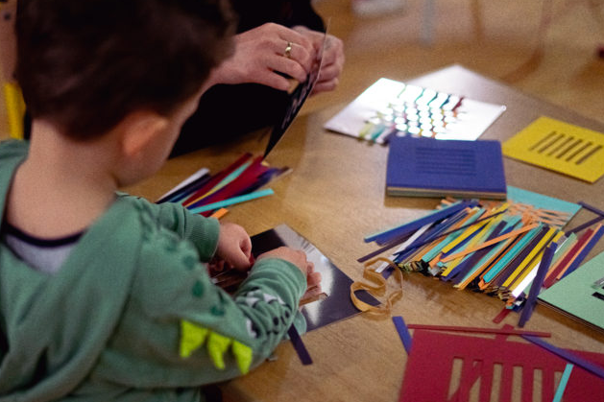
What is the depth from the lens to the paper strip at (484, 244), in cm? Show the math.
Edge pixels: (441, 262), (538, 224)
Real size across the line of sight ~ 15.1 cm
Size in the image = sqrt((538 - 441)**2 + (262 - 224)**2) = 104 px
Focal length ~ 740 px
Distance = focal length * real size / size in the image = 740 * 15.1 / 104 = 107.4 cm
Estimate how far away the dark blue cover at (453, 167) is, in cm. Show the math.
Edge pixels: (386, 166), (504, 169)
Real size across the line of sight ~ 19.7 cm
Size in the image = sqrt((504 - 386)**2 + (169 - 166)**2) = 118 px
Distance = focal length * real size / size in the image = 740 * 19.7 / 118 = 123.5 cm
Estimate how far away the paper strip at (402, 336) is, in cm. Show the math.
Edge pixels: (393, 316), (409, 352)
Real size across the line of sight ~ 5.0 cm
Size in the image = sqrt((409 - 393)**2 + (352 - 316)**2) = 39 px
Distance = focal length * real size / size in the image = 740 * 5.0 / 39 = 94.9 cm
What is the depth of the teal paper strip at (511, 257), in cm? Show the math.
Edge pixels: (483, 281), (542, 225)
Real size across the line of sight ~ 11.5 cm
Size in the image = sqrt((542 - 483)**2 + (281 - 225)**2) = 81 px
Distance = focal length * real size / size in the image = 740 * 11.5 / 81 = 105.1 cm
